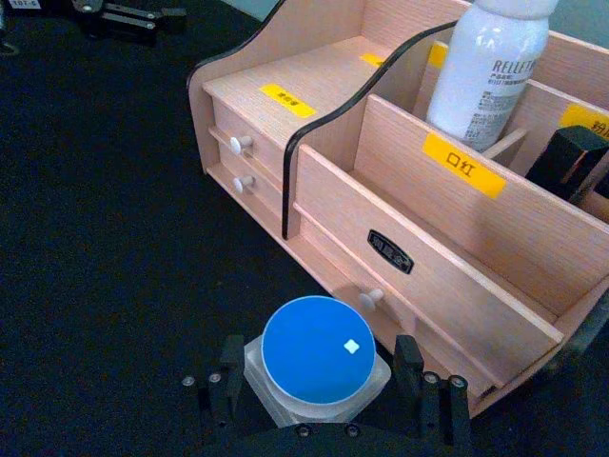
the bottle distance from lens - 0.174 m
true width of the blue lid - 0.052 m
